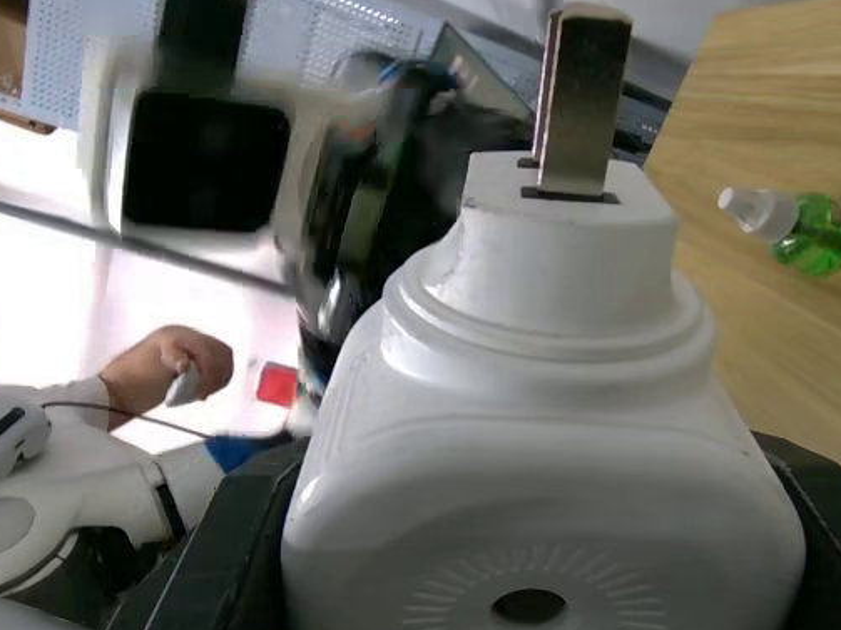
- open gripper how much for the white cap?
- Approximately 25 millimetres.
- i need the depth for the white cap
- Approximately 362 millimetres.
- What's the overall length of the white cap?
- Approximately 46 millimetres.
